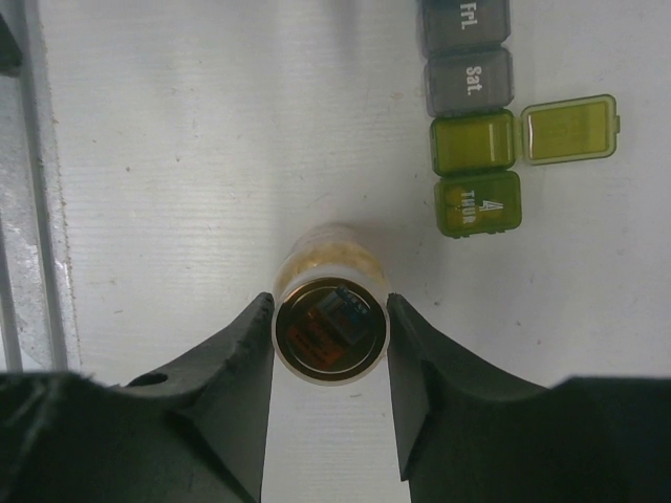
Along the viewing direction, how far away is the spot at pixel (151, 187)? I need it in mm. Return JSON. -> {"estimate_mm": 227}
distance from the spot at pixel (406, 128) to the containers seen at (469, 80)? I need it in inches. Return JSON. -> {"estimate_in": 1.6}
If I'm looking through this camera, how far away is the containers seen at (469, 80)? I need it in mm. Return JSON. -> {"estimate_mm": 189}
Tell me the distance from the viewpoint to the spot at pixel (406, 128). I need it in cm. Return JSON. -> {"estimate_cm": 21.6}
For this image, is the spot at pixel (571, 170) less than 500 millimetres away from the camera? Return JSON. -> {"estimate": true}
